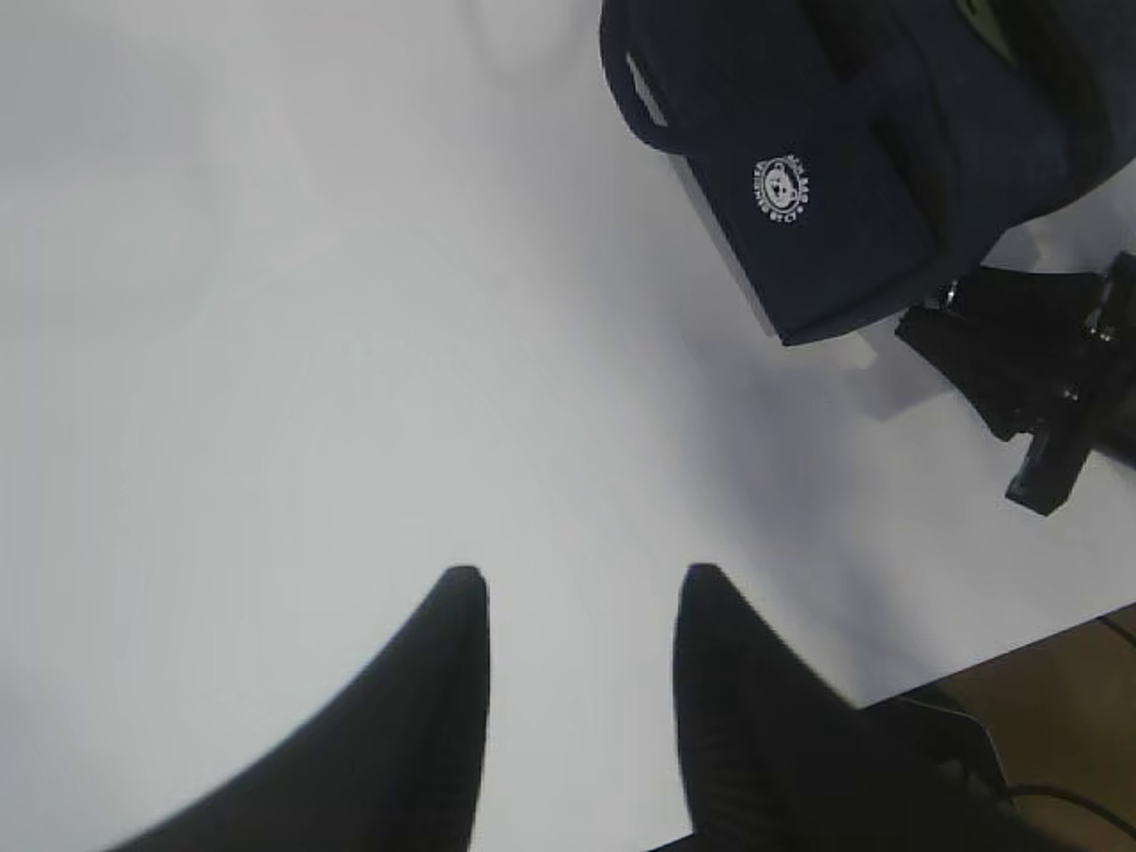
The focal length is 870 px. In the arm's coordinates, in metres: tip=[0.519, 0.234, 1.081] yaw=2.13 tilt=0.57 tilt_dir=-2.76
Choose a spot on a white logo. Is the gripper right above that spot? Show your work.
White logo: at (778, 178)
Going straight down, the gripper lands at: (500, 586)
Error right in the image ≈ 0.123 m
Error up in the image ≈ 0.192 m
Image right, in the arm's axes = (cos(yaw), sin(yaw)) = (cos(2.13), sin(2.13)) = (-0.531, 0.848)
Image up, in the arm's axes = (-sin(yaw), cos(yaw)) = (-0.848, -0.531)
Move = error right * image right + error up * image up = 0.123 * (-0.531, 0.848) + 0.192 * (-0.848, -0.531) = (-0.228, 0.002) m
Goal = tip + move = (0.519, 0.234) + (-0.228, 0.002) = (0.291, 0.236) m
Length of the move = sqrt((-0.228)^2 + 0.002^2) = 0.228 m
Lined up (within 0.02 m)? 0.228 >= 0.02, so no
